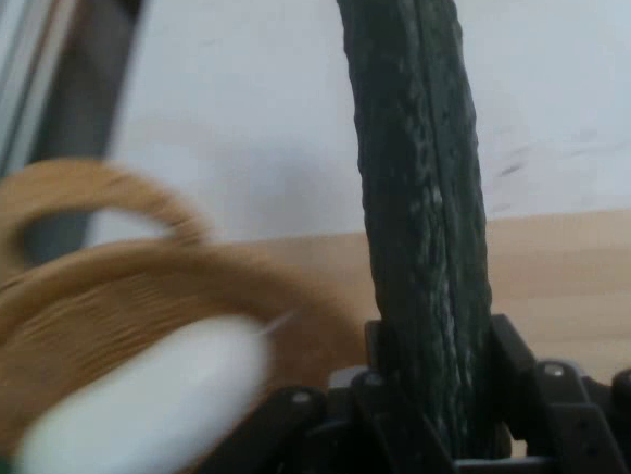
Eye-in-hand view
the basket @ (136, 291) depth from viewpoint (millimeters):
345
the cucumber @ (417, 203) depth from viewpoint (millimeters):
153
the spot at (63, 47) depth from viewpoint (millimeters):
483
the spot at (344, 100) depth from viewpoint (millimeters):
412
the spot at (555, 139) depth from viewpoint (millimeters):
375
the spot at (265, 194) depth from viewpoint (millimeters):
398
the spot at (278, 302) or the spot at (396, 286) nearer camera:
spot at (396, 286)
